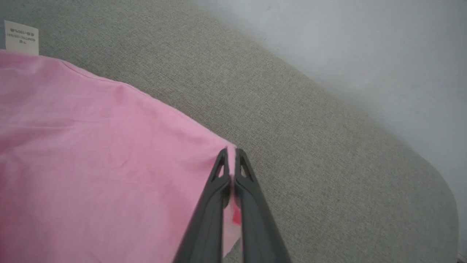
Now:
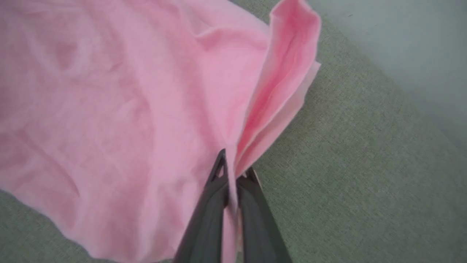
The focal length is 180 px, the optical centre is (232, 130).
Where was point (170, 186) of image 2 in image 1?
[148, 96]
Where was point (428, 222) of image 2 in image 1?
[323, 132]
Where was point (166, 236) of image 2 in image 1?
[144, 126]
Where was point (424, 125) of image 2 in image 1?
[311, 82]
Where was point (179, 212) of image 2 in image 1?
[153, 111]
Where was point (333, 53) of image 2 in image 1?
[248, 46]
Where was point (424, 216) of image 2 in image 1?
[319, 128]
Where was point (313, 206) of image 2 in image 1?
[241, 117]
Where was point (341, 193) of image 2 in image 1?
[259, 111]
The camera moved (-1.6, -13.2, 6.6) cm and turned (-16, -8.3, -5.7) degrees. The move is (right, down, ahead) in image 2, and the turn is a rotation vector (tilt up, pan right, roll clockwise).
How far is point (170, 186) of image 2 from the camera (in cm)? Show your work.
Match in image 1: (148, 96)
Lens distortion: small
Without the rotation = (148, 96) rotated by (16, 8.3, 5.7) degrees = (178, 36)
Shift in y = 36 - 186 = -150 px
Pixels from centre = 36 - 130 = -94 px
Depth = (focal length × move down - pixels from centre × move ahead) / shift = (180 × (-13.2) - (-94) × 6.6) / (-150) = (-2376 - (-620.4)) / (-150) = -1755.6 / (-150) = 11.7 cm
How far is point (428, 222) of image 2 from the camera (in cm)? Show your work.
Match in image 1: (323, 132)
Lens distortion: too large to triangulate
Estimated depth ≈ 15.2 cm
